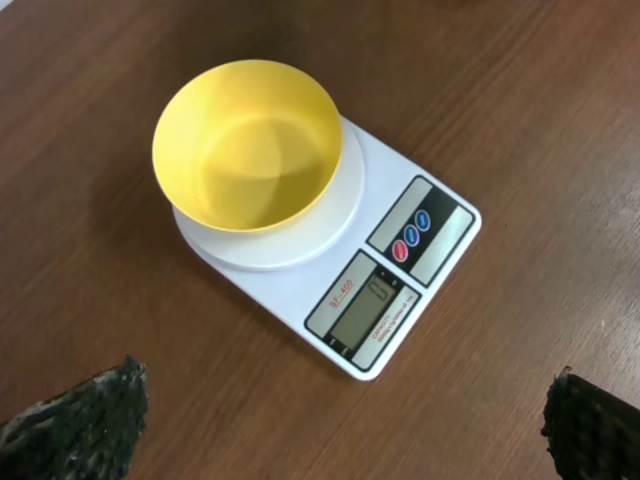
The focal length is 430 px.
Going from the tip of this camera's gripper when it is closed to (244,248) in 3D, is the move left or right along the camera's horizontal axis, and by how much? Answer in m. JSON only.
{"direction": "left", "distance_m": 0.058}

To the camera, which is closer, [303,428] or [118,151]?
[303,428]

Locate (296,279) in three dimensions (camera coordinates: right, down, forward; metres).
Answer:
(-0.016, 0.028, 0.309)

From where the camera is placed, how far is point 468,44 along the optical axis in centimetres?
38.2

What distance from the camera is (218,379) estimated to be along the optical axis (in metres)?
0.317

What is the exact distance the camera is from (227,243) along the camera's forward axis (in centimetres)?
30.5

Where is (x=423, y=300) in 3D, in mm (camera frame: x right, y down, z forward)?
(74, 43, 305)

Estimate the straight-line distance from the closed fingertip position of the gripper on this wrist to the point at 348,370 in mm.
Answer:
208

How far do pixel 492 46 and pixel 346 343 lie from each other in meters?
0.295

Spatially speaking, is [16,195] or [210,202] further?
[16,195]

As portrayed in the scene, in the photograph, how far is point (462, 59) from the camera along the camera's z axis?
378 mm

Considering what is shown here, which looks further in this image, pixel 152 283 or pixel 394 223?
pixel 152 283

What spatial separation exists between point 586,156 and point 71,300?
1.398 feet

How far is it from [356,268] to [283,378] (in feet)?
0.310

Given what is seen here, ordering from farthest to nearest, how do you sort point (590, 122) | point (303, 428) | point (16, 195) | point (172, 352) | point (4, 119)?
point (4, 119)
point (16, 195)
point (590, 122)
point (172, 352)
point (303, 428)

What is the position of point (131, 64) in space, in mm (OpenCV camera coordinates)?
(-171, -160, 407)

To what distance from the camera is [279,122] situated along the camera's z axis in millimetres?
322

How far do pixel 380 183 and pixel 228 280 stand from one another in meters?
0.138

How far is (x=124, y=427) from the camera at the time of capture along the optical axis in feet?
0.296

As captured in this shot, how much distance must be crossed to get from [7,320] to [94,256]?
0.077 meters

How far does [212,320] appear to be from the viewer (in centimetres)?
33.0

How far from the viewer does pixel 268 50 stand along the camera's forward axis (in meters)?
0.399

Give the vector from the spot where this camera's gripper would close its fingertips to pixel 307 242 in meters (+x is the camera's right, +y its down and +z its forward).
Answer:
(-0.015, -0.032, 0.207)

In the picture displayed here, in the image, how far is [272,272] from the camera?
1.023 feet

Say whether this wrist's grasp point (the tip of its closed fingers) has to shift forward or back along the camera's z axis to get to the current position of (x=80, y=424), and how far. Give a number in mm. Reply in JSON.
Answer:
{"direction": "back", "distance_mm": 18}

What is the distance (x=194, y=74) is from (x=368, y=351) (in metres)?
0.288

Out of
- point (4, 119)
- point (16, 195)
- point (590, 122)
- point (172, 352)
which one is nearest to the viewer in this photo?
point (172, 352)
